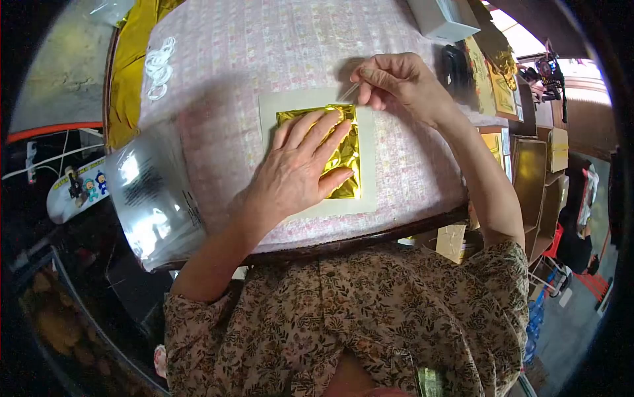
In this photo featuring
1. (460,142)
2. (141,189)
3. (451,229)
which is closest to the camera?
(460,142)

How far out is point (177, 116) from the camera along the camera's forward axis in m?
0.260

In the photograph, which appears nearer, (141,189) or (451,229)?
(141,189)

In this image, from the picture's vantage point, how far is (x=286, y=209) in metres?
0.276

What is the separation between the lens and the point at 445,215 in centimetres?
32.1

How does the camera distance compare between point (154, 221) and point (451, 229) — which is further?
point (451, 229)

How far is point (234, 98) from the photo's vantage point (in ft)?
0.879

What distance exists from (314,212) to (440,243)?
0.949 meters

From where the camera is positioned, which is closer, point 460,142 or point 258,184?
point 460,142

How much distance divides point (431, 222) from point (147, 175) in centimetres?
51.6

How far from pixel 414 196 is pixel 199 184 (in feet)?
1.167

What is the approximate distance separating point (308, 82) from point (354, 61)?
0.269 ft

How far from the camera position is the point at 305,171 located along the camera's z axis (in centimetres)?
25.9

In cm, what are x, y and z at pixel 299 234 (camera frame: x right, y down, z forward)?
(-2.0, 5.7, 31.7)

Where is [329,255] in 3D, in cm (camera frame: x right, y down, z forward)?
(2.8, 9.4, 32.5)

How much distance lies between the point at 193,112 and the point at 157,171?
0.387 ft

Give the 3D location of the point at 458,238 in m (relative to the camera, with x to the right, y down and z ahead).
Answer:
(0.769, 0.213, 0.854)

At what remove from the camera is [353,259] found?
31.5 centimetres

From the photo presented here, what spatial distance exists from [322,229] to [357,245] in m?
0.066

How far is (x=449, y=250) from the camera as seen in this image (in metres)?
0.908

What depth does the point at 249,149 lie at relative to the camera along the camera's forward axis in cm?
28.9

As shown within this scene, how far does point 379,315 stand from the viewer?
21.3 centimetres

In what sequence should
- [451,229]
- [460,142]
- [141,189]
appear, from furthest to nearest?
1. [451,229]
2. [141,189]
3. [460,142]
